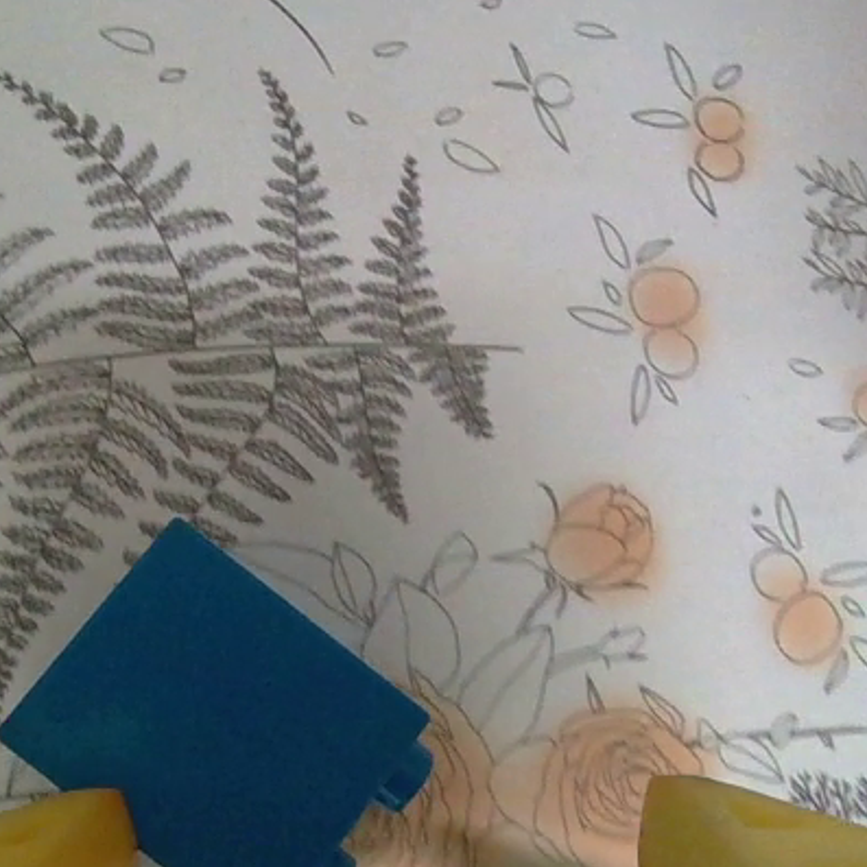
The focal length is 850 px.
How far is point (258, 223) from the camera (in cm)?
13.9
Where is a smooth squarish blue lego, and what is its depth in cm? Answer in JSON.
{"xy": [217, 721], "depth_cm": 9.3}
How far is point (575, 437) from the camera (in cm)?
14.1
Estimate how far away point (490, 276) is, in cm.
14.3
